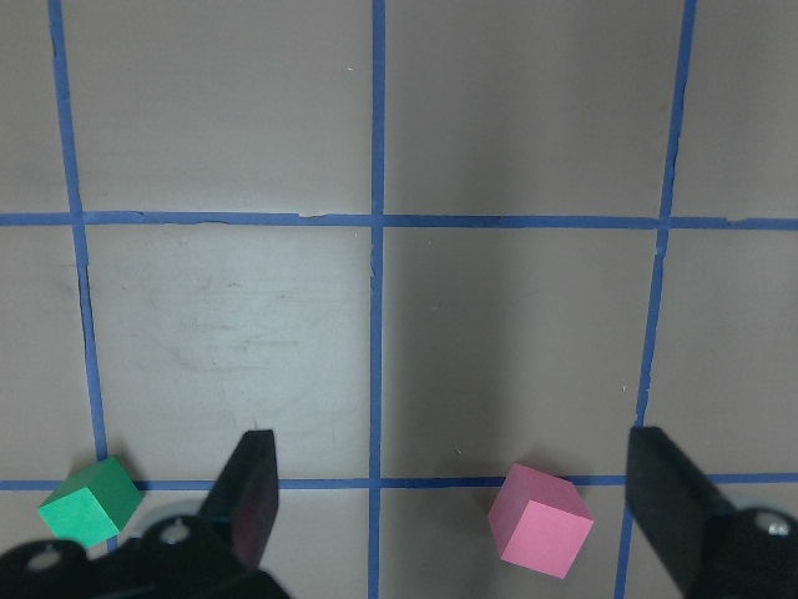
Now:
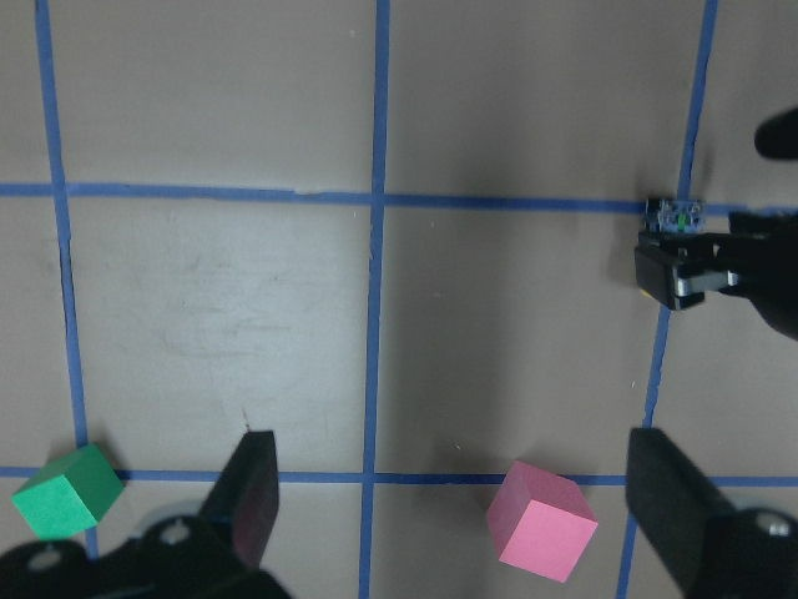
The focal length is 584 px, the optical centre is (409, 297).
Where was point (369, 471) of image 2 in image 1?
[375, 476]
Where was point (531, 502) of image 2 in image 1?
[530, 502]
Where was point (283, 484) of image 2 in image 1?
[293, 491]
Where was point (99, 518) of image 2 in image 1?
[120, 527]
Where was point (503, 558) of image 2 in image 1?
[504, 557]
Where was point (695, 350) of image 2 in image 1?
[682, 354]
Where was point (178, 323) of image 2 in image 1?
[192, 341]
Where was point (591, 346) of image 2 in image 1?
[583, 353]
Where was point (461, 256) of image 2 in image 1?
[458, 271]
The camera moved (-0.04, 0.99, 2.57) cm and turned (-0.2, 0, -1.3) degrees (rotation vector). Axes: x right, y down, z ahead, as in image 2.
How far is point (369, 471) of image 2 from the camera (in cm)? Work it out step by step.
Same point in image 1: (375, 476)
Lens distortion: small
Without the rotation = (375, 476) rotated by (0.2, 0, 1.3) degrees = (371, 473)
Parallax in x = 371 − 369 = 2 px, too small to triangulate
Depth ≈ 49.9 cm
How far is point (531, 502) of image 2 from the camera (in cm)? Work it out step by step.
Same point in image 1: (530, 502)
Lens distortion: small
Without the rotation = (530, 502) rotated by (0.2, 0, 1.3) degrees = (525, 502)
Parallax in x = 525 − 531 = -6 px, too small to triangulate
Depth ≈ 44.8 cm
